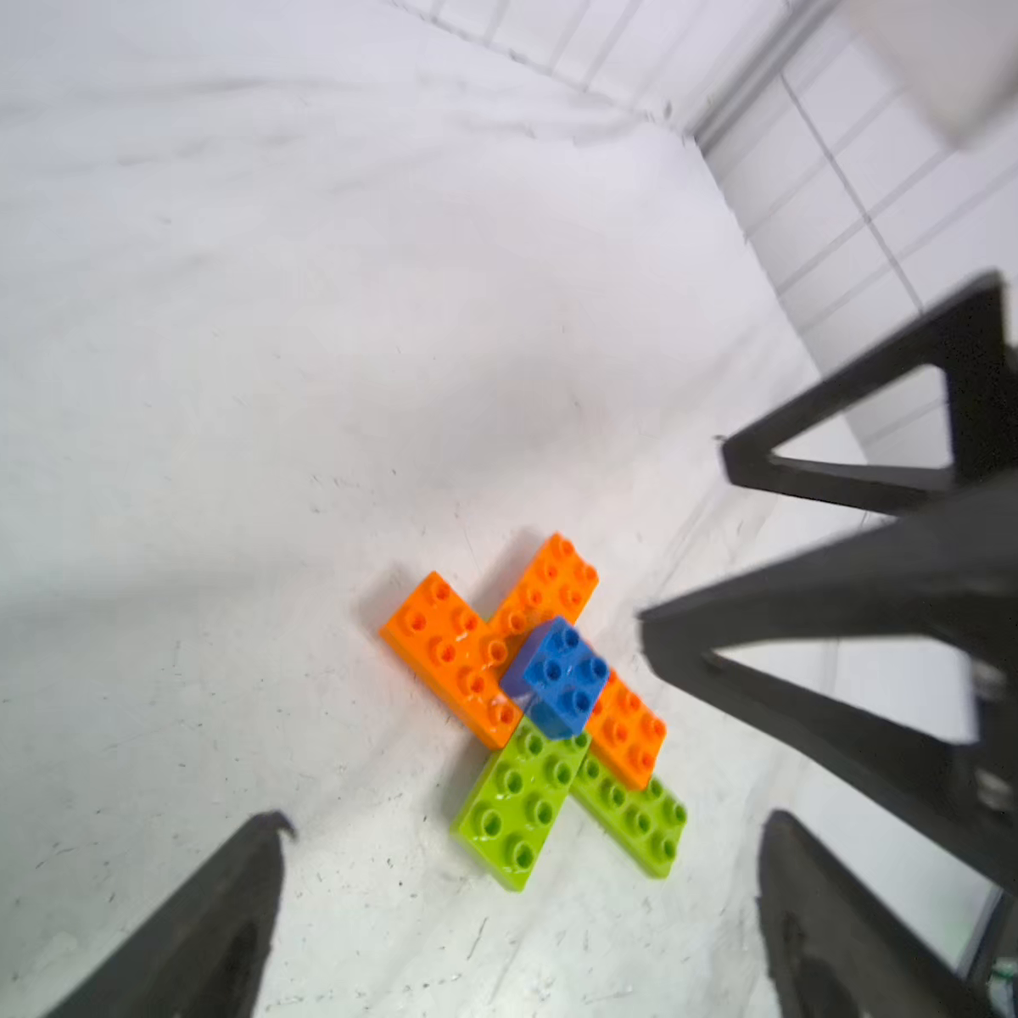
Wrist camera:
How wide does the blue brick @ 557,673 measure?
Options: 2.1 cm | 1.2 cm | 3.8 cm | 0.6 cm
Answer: 3.8 cm
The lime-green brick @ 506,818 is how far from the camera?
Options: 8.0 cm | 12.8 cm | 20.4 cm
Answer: 20.4 cm
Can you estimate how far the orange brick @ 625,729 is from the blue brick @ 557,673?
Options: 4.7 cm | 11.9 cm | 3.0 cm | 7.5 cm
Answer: 4.7 cm
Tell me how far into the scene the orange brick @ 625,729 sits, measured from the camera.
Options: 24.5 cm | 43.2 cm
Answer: 24.5 cm
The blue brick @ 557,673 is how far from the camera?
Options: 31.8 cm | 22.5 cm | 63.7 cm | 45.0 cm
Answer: 22.5 cm
